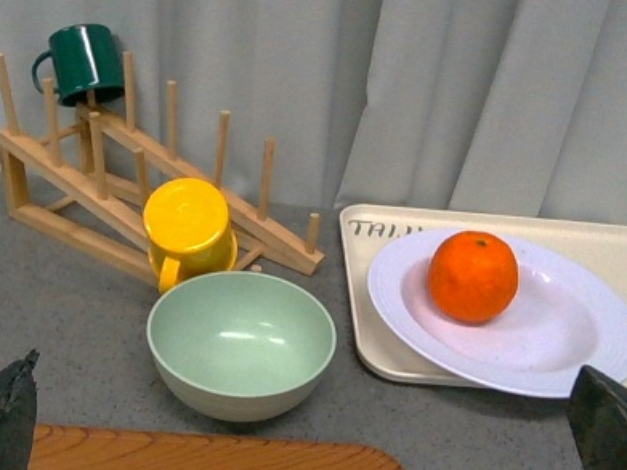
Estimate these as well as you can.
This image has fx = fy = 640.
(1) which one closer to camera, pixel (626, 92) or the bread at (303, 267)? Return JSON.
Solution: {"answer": null}
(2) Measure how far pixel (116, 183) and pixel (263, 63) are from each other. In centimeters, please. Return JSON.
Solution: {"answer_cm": 21}
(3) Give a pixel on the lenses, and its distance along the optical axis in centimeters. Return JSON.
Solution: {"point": null, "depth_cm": null}
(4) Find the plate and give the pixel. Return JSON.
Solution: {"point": [568, 339]}
